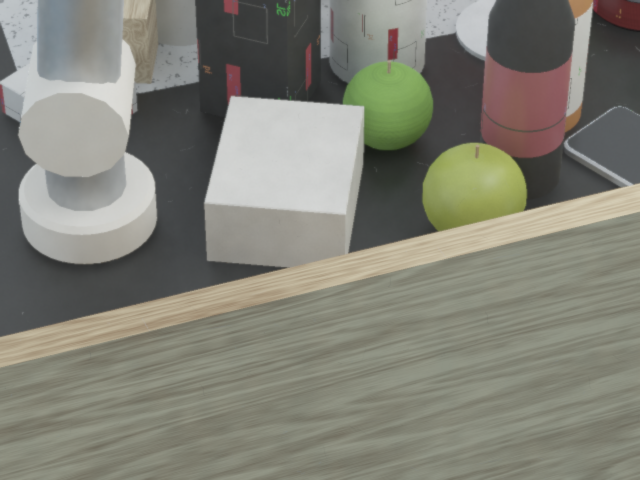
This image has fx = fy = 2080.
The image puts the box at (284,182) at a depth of 5 feet.
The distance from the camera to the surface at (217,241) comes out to 5 feet.
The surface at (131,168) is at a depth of 5 feet.
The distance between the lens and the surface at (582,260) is 4 feet.
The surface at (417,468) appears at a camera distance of 4 feet.
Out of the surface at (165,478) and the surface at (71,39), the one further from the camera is the surface at (71,39).
